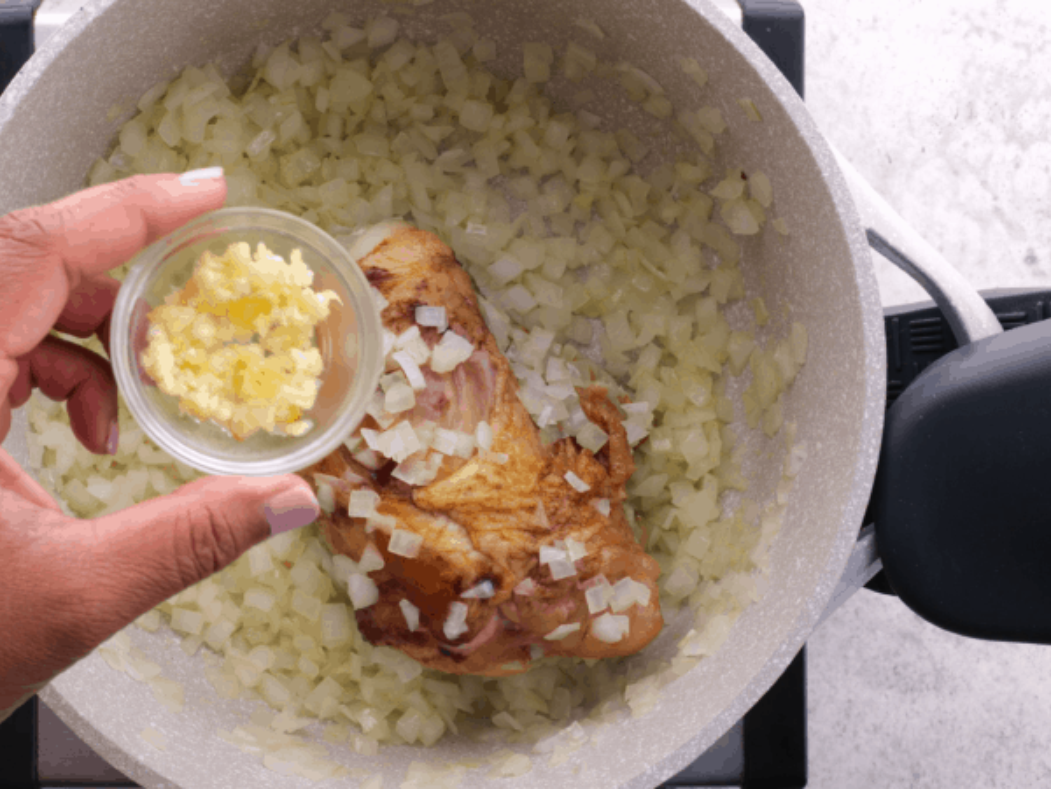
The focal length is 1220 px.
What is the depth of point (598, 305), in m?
0.365
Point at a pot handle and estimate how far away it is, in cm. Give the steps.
Pixel: (950, 304)
Edge pixels: (824, 619), (915, 230)
Span in pixels = sqrt((915 - 824)^2 + (619 - 230)^2) = 400 px
Physical span ≈ 10.0 cm
Distance from the camera = focal length * physical span / span in pixels = 1220 * 10.0 / 400 = 30.5 cm
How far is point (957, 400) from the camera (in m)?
0.294
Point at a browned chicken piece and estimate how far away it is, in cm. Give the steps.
Pixel: (487, 502)
Edge pixels: (400, 228), (540, 653)
Span in pixels = sqrt((540 - 400)^2 + (653 - 228)^2) = 447 px
Physical span ≈ 12.1 cm
Distance from the camera = focal length * physical span / span in pixels = 1220 * 12.1 / 447 = 33.0 cm
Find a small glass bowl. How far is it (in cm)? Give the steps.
Pixel: (330, 335)
Edge pixels: (119, 290), (372, 391)
Span in pixels = sqrt((372 - 119)^2 + (391 - 290)^2) = 272 px
Physical span ≈ 6.8 cm
Distance from the camera = focal length * physical span / span in pixels = 1220 * 6.8 / 272 = 30.5 cm
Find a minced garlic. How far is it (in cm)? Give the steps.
Pixel: (240, 341)
Edge pixels: (226, 428), (260, 244)
Span in pixels = sqrt((260 - 226)^2 + (428 - 244)^2) = 187 px
Physical span ≈ 4.3 cm
Distance from the camera = focal length * physical span / span in pixels = 1220 * 4.3 / 187 = 28.1 cm
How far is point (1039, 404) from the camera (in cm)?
28.6
